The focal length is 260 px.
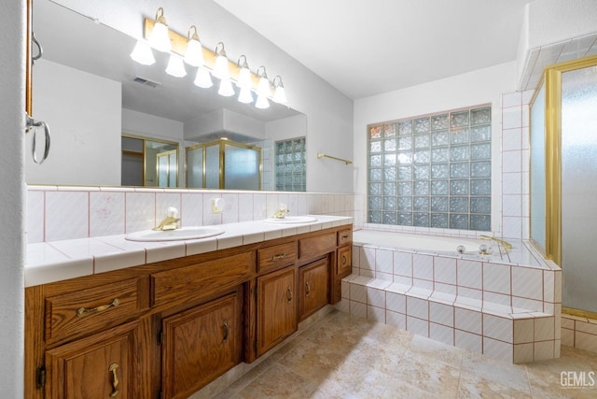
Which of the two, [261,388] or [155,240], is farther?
[261,388]

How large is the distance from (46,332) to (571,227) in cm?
286

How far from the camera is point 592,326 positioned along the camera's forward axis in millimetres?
1666

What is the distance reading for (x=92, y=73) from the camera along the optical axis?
48.3 inches

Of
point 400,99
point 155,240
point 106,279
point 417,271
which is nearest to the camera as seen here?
point 106,279

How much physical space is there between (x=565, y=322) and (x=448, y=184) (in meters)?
1.53

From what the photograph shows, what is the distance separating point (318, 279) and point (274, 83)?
1.65m

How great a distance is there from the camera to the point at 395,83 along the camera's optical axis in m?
3.00

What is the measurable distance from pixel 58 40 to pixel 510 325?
276cm

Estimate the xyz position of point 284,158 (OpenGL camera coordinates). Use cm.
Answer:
(-13, 37, -234)

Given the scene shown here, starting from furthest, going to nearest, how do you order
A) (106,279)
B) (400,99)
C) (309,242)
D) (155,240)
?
(400,99) → (309,242) → (155,240) → (106,279)

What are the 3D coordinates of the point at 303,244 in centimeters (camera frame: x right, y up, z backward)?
(3, -29, -167)

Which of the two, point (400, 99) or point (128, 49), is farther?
point (400, 99)

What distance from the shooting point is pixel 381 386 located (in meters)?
1.34

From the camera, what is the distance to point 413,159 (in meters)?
3.11

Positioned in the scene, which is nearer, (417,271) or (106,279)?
(106,279)

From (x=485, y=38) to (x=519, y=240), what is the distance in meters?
1.83

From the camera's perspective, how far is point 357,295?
2.12 metres

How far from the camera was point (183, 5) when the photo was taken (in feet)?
5.14

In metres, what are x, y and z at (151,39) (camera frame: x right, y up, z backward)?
(-0.80, 0.87, -1.40)

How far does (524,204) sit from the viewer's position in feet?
8.03

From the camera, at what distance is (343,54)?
95.0 inches

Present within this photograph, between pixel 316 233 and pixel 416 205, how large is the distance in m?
1.82
